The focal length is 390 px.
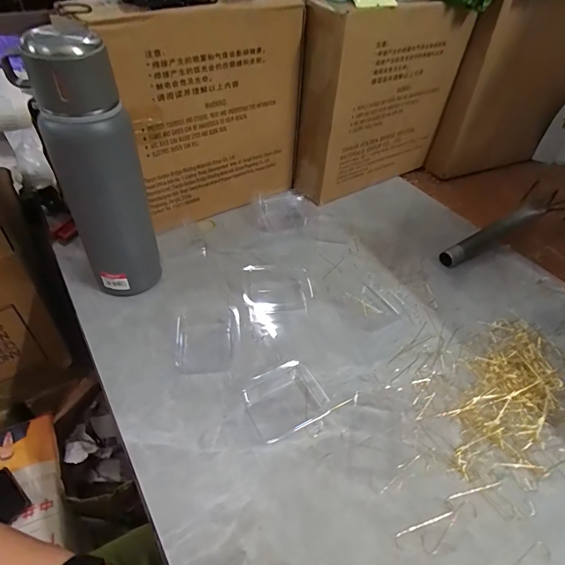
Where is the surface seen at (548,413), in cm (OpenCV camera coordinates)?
(27.2, 13.4, 39.7)

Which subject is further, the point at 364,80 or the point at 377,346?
the point at 364,80

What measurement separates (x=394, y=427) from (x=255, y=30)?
498 mm

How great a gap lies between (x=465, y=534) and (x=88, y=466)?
1.945 feet

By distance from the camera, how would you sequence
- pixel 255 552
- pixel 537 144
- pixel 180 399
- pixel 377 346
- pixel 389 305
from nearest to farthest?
pixel 255 552, pixel 180 399, pixel 377 346, pixel 389 305, pixel 537 144

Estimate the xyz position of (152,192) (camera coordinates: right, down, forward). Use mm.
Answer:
(-182, -125, 548)

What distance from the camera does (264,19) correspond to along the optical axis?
50.4 centimetres

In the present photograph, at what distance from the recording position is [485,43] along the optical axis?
0.634 metres

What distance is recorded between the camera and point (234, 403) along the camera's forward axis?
397mm

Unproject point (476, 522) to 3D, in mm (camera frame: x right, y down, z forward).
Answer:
(166, 206, 330)

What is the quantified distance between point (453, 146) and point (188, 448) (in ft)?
2.294

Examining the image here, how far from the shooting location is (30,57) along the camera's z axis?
0.318m

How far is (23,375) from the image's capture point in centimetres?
70.5

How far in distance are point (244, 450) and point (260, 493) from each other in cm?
4.1

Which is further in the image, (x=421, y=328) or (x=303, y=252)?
(x=303, y=252)

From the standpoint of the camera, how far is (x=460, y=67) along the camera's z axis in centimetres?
67.4

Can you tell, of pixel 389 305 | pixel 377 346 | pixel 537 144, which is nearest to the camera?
pixel 377 346

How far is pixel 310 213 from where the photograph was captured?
2.089 ft

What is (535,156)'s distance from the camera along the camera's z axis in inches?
34.55

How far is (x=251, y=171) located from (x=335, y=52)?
203 millimetres

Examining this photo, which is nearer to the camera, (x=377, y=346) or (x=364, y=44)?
(x=377, y=346)

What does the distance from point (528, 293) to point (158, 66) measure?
1.842 ft

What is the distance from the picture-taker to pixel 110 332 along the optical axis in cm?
45.5
